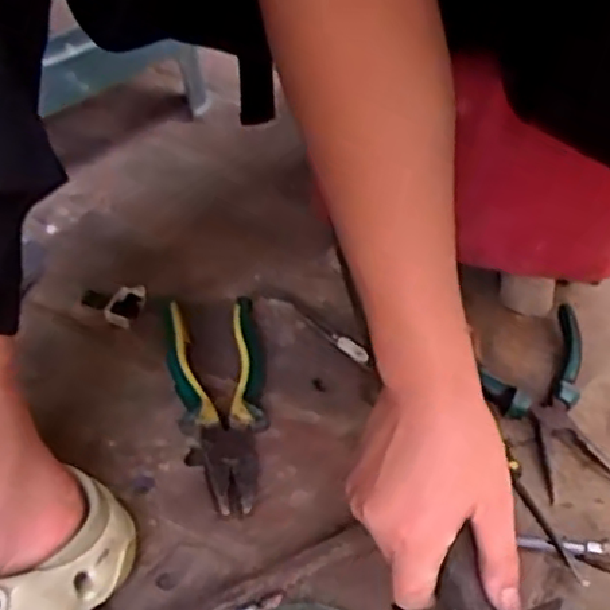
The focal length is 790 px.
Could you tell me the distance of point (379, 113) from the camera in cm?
36.4

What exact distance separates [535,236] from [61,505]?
37.7 cm

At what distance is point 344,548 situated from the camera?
1.542 ft

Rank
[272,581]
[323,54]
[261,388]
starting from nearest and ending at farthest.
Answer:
[323,54] < [272,581] < [261,388]

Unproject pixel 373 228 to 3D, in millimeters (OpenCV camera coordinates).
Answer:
(33, -35, 380)

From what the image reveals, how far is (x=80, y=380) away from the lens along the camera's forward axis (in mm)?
583

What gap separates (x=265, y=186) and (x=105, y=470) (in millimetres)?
359

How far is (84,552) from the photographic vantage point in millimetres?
426

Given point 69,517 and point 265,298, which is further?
point 265,298

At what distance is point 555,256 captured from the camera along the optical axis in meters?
0.596

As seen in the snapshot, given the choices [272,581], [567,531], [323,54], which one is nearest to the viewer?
[323,54]

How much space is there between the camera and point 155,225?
71.4 centimetres

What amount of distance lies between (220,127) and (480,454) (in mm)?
551

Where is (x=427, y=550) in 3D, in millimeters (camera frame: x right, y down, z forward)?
(62, 123, 384)

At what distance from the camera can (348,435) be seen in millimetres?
552

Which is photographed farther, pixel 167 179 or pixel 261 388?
pixel 167 179

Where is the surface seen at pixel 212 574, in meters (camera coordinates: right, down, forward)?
(-0.056, 0.161, 0.463)

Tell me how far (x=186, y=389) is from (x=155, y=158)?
321 mm

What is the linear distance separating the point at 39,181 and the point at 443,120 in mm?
183

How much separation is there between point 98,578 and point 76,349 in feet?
0.733

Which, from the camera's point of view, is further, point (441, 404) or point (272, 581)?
point (272, 581)

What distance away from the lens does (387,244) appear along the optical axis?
0.382 m

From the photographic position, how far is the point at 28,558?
408 mm
